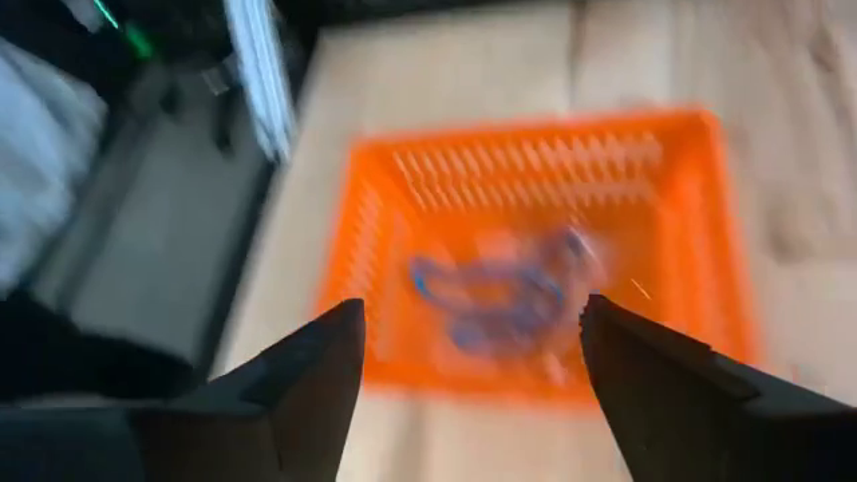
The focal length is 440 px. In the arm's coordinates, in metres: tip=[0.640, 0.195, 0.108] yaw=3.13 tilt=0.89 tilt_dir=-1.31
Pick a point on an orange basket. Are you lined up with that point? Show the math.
Orange basket: at (613, 176)
Spot straight below the gripper: (520, 372)
Error right in the image ~ 0.049 m
Error up in the image ~ 0.084 m
Image right, in the arm's axes = (cos(yaw), sin(yaw)) = (cos(3.13), sin(3.13)) = (-1.000, 0.012)
Image up, in the arm's axes = (-sin(yaw), cos(yaw)) = (-0.012, -1.000)
Move = error right * image right + error up * image up = 0.049 * (-1.000, 0.012) + 0.084 * (-0.012, -1.000) = (-0.050, -0.083) m
Target = tip + move = (0.640, 0.195) + (-0.050, -0.083) = (0.590, 0.112) m
Distance to move = sqrt((-0.050)**2 + (-0.083)**2) = 0.097 m
Lined up (within 0.02 m)? 0.097 >= 0.02, so no
